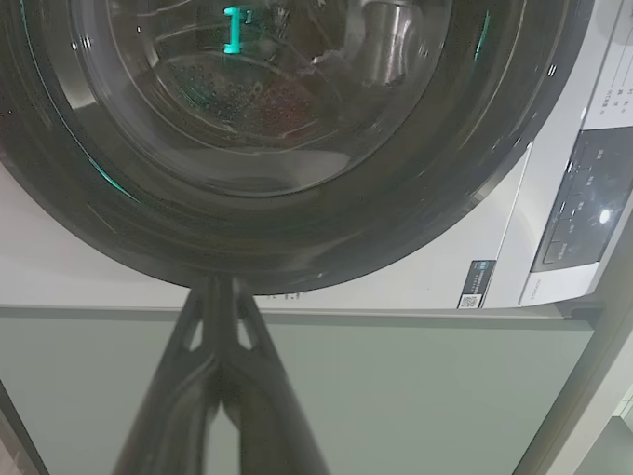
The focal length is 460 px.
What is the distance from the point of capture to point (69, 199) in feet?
1.325

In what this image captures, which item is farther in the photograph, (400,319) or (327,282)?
(400,319)

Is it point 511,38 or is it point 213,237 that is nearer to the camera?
point 511,38

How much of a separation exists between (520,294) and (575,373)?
0.621 feet

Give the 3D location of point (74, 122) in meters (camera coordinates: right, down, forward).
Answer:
(-0.215, -0.105, 0.385)

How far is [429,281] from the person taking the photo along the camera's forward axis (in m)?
0.535

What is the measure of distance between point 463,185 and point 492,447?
1.600 ft

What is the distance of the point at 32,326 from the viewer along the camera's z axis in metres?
0.556

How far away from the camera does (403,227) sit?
454 mm

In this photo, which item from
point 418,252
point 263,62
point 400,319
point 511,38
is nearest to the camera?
point 511,38

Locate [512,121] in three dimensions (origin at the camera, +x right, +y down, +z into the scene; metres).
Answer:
(0.155, -0.092, 0.403)

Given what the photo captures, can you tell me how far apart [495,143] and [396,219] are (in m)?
0.103

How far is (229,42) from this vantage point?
427 millimetres

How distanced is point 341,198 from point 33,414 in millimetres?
614

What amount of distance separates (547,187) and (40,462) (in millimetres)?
896

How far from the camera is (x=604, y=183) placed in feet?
1.651

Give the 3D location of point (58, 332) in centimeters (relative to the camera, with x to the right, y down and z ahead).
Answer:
(-34.9, 12.9, 56.6)

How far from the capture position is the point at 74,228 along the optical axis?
421 mm

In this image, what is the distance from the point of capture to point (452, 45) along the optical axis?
40.0 centimetres

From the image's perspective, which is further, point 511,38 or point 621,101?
point 621,101

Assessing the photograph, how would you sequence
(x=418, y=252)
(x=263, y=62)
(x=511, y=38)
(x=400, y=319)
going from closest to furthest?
(x=511, y=38) < (x=263, y=62) < (x=418, y=252) < (x=400, y=319)

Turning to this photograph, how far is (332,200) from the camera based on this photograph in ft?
1.490

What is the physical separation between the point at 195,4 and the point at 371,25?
0.517ft
